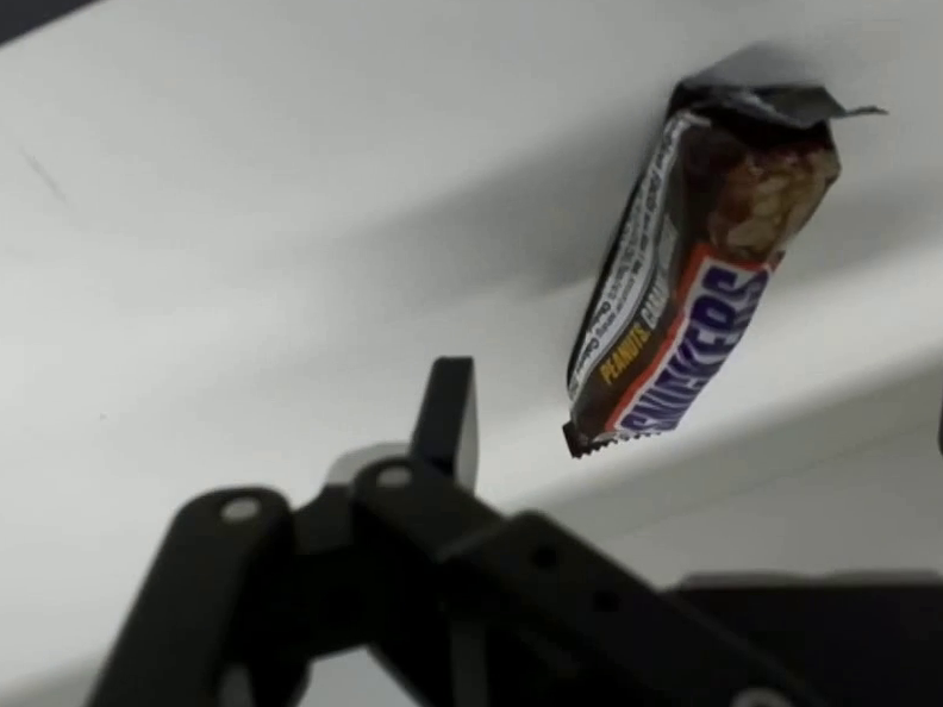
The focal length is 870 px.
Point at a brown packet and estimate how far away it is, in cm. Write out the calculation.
Location: (699, 275)
Edges: (618, 226), (759, 302)
Span in the image = √((759 - 618)² + (302 - 226)²) = 160 px
Physical span ≈ 3.6 cm
Distance = focal length · physical span / span in the image = 870 · 3.6 / 160 = 19.6 cm
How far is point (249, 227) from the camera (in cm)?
16.3
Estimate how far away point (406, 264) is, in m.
0.186
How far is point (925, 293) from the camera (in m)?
0.271
